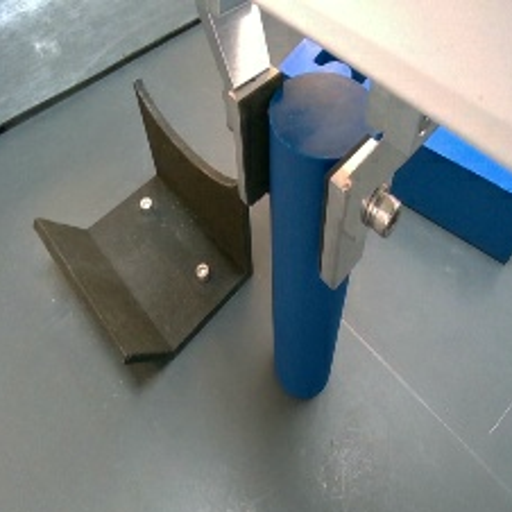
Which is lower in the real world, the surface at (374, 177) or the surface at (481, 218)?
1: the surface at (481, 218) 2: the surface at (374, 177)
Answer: 1
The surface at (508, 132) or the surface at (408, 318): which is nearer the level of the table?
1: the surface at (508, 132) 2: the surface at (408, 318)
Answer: 2
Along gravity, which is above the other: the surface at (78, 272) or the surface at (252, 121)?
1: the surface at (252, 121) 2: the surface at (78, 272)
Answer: 1
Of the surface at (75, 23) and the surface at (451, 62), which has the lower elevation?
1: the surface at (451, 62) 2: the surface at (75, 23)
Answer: 2
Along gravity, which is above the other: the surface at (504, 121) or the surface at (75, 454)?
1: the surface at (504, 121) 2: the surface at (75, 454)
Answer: 1
